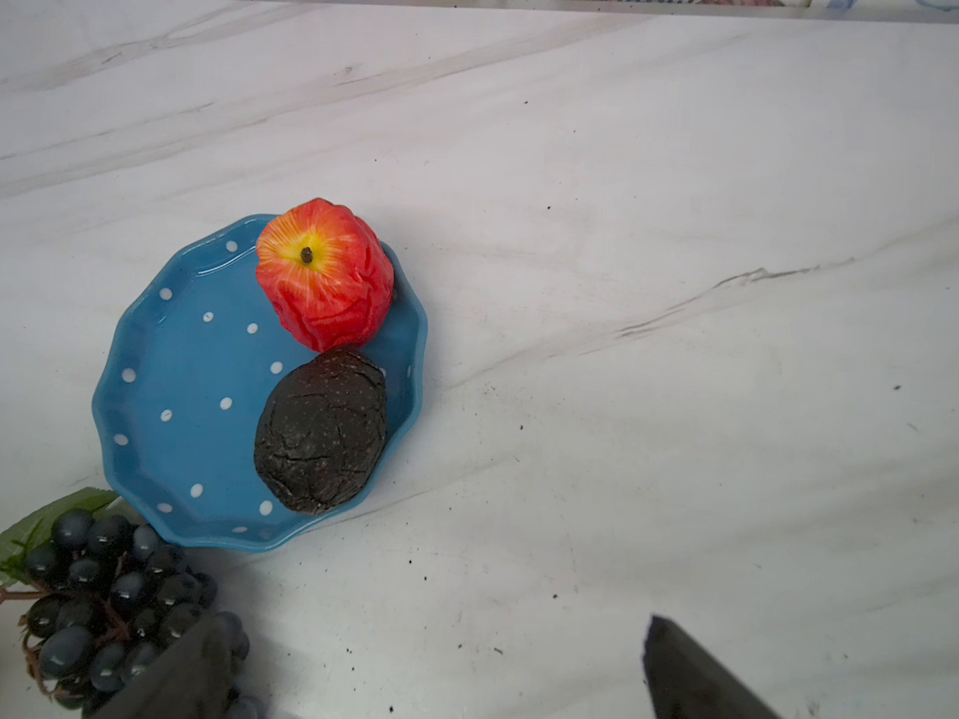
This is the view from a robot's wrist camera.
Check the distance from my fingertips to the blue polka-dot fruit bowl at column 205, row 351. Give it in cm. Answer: Roughly 25.0 cm.
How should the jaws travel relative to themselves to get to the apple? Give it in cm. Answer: It's 5.4 cm to the left, 4.1 cm up and 15.7 cm forward.
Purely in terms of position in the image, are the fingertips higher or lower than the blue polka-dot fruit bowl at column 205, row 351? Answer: In the image, the fingertips appear lower than the blue polka-dot fruit bowl at column 205, row 351.
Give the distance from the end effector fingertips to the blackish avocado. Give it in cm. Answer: 12.0 cm, roughly.
